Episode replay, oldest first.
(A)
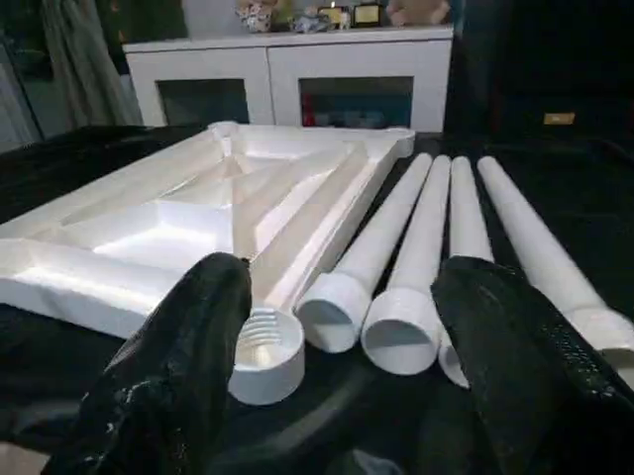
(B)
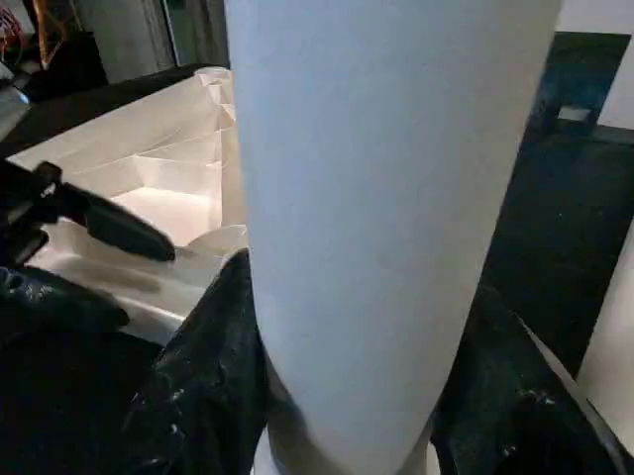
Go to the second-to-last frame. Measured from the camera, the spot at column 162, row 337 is 6.5 cm away.
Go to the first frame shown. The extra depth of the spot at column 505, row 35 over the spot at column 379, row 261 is 42.2 cm.
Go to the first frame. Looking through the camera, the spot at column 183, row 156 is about 63.2 cm away.
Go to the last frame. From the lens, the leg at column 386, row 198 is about 4.9 cm away.
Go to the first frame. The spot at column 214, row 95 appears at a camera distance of 109.9 cm.
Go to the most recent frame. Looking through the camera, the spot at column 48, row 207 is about 23.8 cm away.
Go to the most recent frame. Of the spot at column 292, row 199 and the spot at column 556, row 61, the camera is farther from the spot at column 556, row 61.
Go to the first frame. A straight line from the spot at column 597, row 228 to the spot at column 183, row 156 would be 57.9 cm long.
